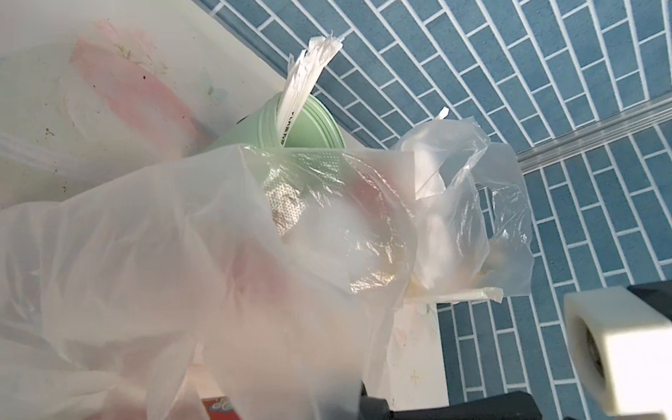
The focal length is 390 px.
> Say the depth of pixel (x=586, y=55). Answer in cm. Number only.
61.9
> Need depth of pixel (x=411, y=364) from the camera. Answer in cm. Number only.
69.7
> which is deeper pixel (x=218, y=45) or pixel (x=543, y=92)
pixel (x=543, y=92)
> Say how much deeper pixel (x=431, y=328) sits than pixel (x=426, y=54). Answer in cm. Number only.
17.1
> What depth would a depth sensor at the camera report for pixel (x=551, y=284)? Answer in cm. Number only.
75.3
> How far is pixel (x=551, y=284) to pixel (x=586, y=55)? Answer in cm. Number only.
38.9
